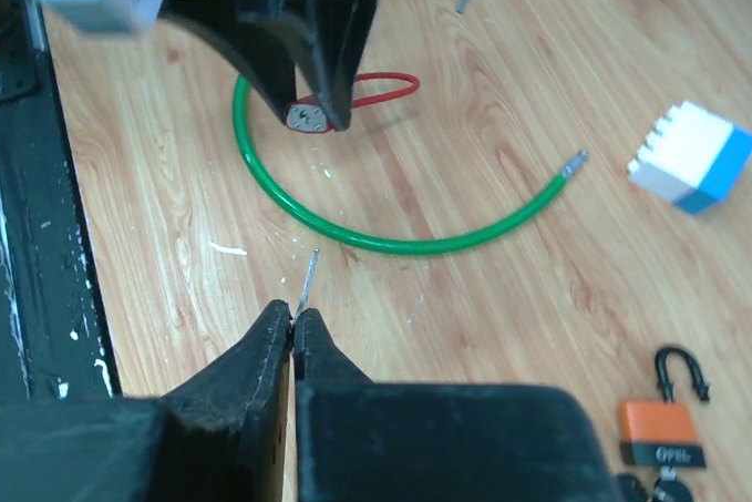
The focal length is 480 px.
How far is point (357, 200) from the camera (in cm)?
40.1
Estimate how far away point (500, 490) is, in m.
0.030
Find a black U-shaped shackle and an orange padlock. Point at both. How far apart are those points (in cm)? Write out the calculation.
Black U-shaped shackle: at (671, 349), depth ≈ 34.3 cm
Orange padlock: at (655, 423), depth ≈ 31.6 cm
Difference across the image ≈ 5.5 cm
Depth difference = 34.3 - 31.6 = 2.7 cm
Straight-line distance = √(difference across the image² + depth difference²) = √(5.5² + 2.7²) = 6.1 cm
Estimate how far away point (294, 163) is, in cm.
41.5
